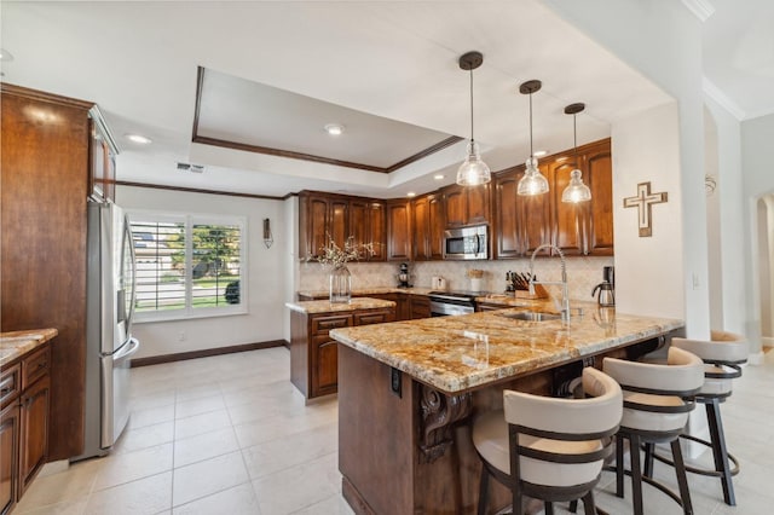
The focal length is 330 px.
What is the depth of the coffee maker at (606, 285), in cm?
311.3
